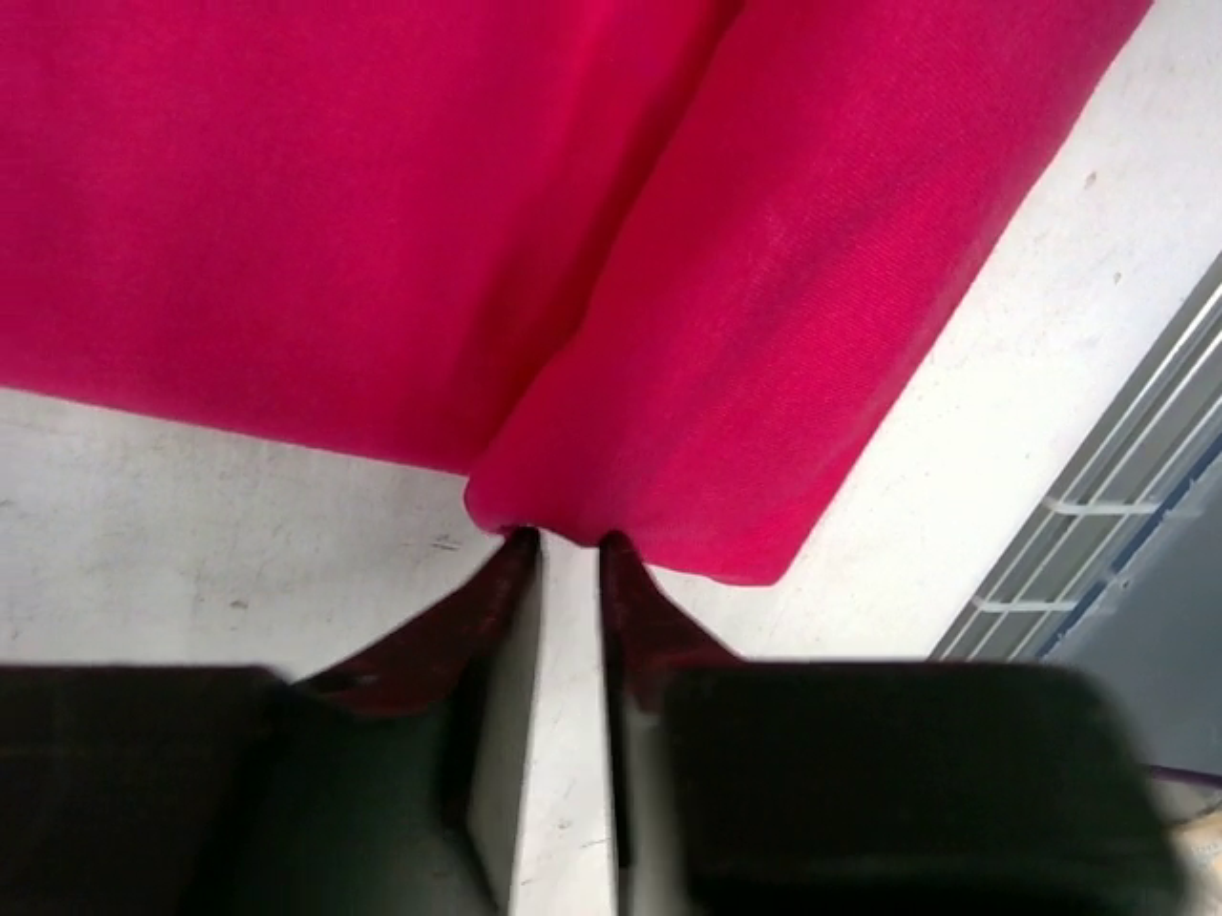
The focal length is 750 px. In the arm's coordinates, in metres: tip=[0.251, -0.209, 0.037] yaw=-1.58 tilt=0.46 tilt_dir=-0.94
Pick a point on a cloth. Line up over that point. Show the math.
Cloth: at (621, 262)
Where the gripper would land: (535, 485)
Gap right in the picture ≈ 0.014 m
Gap up in the picture ≈ 0.053 m
Picture right, in the arm's axes = (cos(yaw), sin(yaw)) = (cos(-1.58), sin(-1.58)) = (-0.009, -1.000)
Picture up, in the arm's axes = (-sin(yaw), cos(yaw)) = (1.000, -0.009)
Move = gap right × picture right + gap up × picture up = 0.014 × (-0.009, -1.000) + 0.053 × (1.000, -0.009) = (0.053, -0.014) m
New position = tip + move = (0.251, -0.209) + (0.053, -0.014) = (0.304, -0.223) m
Distance to move = √(0.053² + (-0.014)²) = 0.055 m
Lined up already (within 0.02 m)? 0.055 ≥ 0.02, so no
